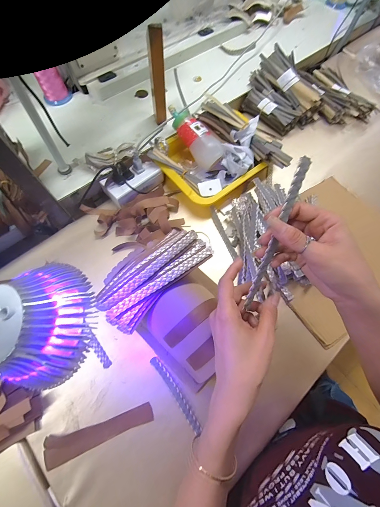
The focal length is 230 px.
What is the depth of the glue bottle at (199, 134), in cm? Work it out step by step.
Edge pixels: (170, 105), (212, 168)
Real span ~ 17.0 cm
Span in pixels = sqrt((212 - 170)**2 + (168 - 105)**2) = 76 px
Depth = focal length * real span / span in pixels = 230 * 17.0 / 76 = 51.4 cm
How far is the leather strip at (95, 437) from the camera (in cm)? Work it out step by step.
Edge pixels: (43, 456), (149, 404)
Real span ~ 18.3 cm
Span in pixels = sqrt((149 - 43)**2 + (456 - 404)**2) = 118 px
Depth = focal length * real span / span in pixels = 230 * 18.3 / 118 = 35.7 cm
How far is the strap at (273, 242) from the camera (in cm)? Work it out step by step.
Edge pixels: (307, 157), (247, 310)
Real span ~ 18.0 cm
Span in pixels = sqrt((307 - 247)**2 + (310 - 157)**2) = 164 px
Depth = focal length * real span / span in pixels = 230 * 18.0 / 164 = 25.2 cm
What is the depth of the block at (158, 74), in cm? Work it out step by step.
Edge pixels: (154, 23), (160, 125)
Real span ~ 21.1 cm
Span in pixels = sqrt((160 - 154)**2 + (125 - 23)**2) = 102 px
Depth = focal length * real span / span in pixels = 230 * 21.1 / 102 = 47.6 cm
